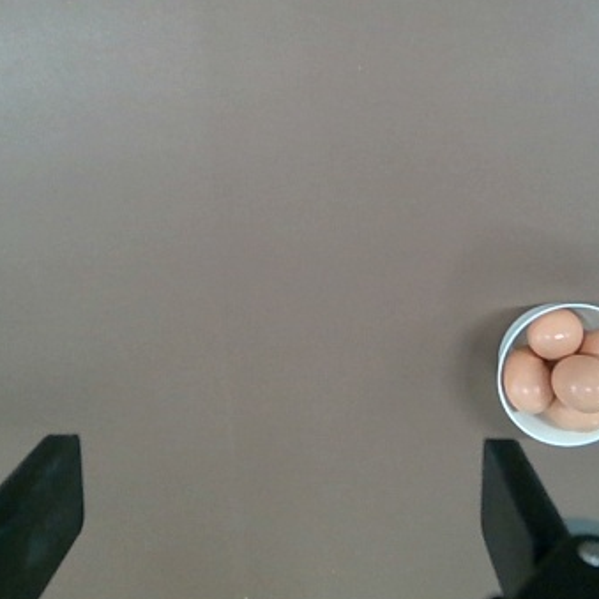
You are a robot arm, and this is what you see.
Tell me how wide the tan-orange egg at pixel (527, 382) is.

3.6 cm.

Can you estimate how long the tan-orange egg at pixel (527, 382) is?

5.0 cm.

For this image, determine the depth of the bowl at pixel (598, 317).

55.7 cm.

